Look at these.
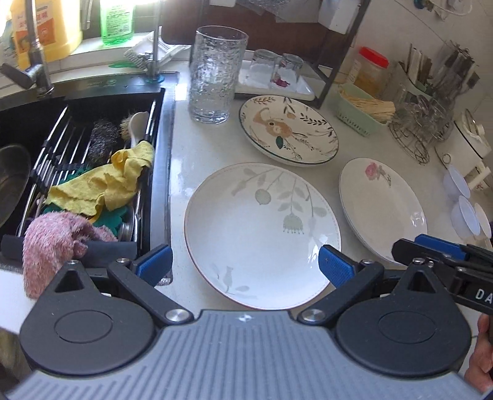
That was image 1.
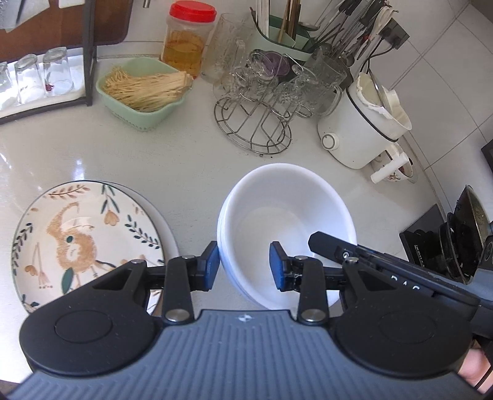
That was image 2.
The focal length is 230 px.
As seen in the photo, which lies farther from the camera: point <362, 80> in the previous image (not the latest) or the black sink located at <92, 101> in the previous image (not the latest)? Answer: Between point <362, 80> in the previous image (not the latest) and the black sink located at <92, 101> in the previous image (not the latest), the object deeper in the scene is point <362, 80> in the previous image (not the latest).
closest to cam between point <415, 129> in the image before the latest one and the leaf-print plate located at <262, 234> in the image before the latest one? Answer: Of point <415, 129> in the image before the latest one and the leaf-print plate located at <262, 234> in the image before the latest one, the one in front from the camera's view is the leaf-print plate located at <262, 234> in the image before the latest one.
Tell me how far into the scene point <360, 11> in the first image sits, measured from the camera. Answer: Point <360, 11> in the first image appears at a camera distance of 295 mm.
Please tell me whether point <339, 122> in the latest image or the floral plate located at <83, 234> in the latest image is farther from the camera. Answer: Between point <339, 122> in the latest image and the floral plate located at <83, 234> in the latest image, the more distant from the lens is point <339, 122> in the latest image.
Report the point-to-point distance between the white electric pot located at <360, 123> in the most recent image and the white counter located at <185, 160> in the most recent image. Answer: Going straight from the white electric pot located at <360, 123> in the most recent image to the white counter located at <185, 160> in the most recent image covers 349 mm.
